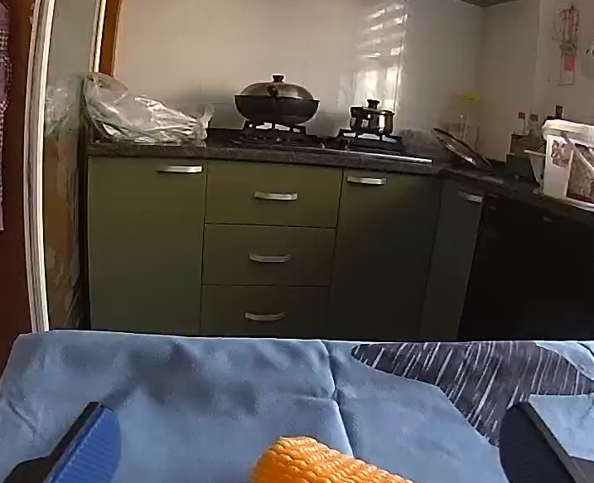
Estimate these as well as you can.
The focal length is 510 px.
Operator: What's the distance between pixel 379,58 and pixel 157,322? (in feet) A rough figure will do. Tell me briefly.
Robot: Around 5 ft.
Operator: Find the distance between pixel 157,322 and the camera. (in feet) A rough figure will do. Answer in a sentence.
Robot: The camera is 6 ft from pixel 157,322.
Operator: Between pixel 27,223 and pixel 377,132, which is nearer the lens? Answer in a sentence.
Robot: Pretty sure it's pixel 27,223.
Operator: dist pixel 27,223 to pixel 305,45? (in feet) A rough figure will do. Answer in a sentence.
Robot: They're about 5 ft apart.
